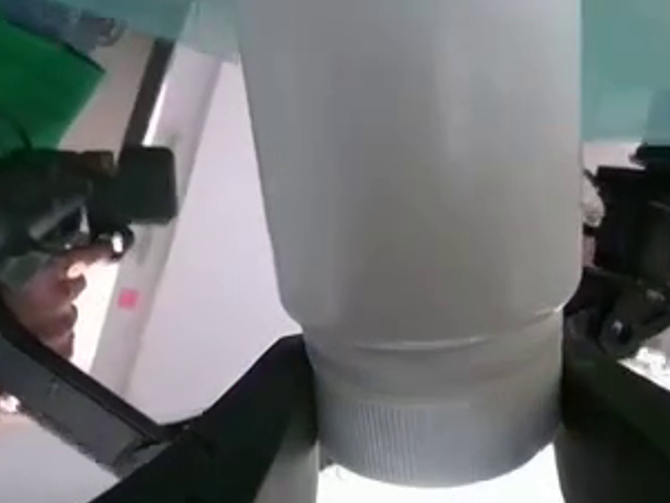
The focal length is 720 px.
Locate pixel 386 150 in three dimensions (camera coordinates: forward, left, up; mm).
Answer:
(74, -5, 10)

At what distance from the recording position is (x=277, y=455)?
0.233ft

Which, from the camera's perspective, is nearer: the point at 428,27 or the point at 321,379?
the point at 428,27

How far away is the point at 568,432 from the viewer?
90mm

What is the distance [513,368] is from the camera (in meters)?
0.08

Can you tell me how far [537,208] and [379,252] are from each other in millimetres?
19

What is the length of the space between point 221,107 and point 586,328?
2649 millimetres

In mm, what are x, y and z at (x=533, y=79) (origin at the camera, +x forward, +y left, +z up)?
(75, -21, 18)

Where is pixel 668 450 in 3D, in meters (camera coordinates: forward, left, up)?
(0.067, -0.032, -0.019)

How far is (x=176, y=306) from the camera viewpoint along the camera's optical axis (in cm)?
310.7

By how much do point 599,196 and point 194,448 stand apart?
0.56m

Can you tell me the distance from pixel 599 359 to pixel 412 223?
37mm

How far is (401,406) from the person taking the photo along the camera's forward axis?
8.5 cm

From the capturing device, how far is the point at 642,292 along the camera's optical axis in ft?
1.74

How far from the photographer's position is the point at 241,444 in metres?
0.07

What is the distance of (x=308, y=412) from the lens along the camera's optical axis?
89 mm

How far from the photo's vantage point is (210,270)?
10.213 feet
